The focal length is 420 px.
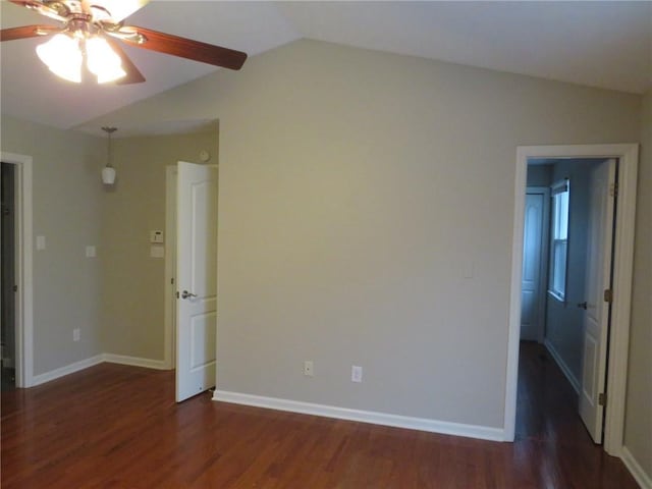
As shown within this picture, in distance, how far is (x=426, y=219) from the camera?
305cm

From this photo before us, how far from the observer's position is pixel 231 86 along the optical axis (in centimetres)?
346

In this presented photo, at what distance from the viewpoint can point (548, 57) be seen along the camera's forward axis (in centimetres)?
249

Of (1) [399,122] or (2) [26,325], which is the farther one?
(2) [26,325]

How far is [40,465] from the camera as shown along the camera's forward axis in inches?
101

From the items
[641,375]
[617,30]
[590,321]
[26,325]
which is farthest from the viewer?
[26,325]

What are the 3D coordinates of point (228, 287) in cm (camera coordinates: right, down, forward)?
(-82, 37, 352)

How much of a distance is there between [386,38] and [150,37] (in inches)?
64.1

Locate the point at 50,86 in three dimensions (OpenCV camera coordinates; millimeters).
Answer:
(-2108, -1212, 3189)

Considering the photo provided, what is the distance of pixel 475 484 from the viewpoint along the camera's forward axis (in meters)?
2.46

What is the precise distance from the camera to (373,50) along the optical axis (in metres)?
3.11

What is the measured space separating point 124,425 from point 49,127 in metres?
2.71

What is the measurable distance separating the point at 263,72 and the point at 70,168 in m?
2.17

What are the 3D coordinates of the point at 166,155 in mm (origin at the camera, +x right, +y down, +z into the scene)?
(-1606, -898, 4199)

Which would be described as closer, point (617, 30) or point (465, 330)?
point (617, 30)

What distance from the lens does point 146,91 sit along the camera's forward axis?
3.54 metres

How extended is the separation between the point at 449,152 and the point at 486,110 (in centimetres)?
37

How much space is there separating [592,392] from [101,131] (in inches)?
189

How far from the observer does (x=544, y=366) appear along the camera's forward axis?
15.3ft

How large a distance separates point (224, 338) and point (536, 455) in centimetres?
247

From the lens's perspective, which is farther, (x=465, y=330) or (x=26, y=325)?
(x=26, y=325)

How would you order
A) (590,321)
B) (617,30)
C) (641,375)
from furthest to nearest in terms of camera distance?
(590,321), (641,375), (617,30)

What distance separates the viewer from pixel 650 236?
8.16 feet
